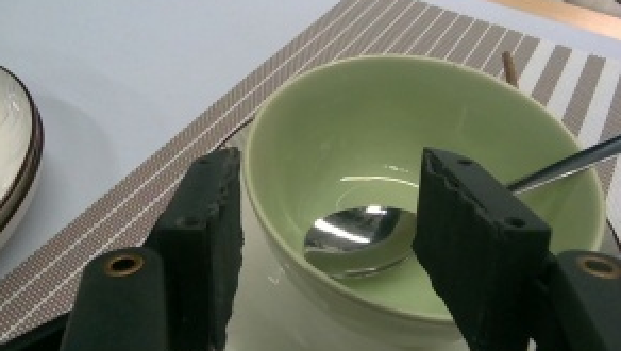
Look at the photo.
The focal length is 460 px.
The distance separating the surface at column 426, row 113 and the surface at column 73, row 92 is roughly 223mm.
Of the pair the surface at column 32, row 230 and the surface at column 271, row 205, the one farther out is the surface at column 32, row 230.
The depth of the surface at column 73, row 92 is 291mm.
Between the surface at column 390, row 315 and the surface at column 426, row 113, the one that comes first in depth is the surface at column 390, row 315.
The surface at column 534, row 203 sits 179mm from the camera.
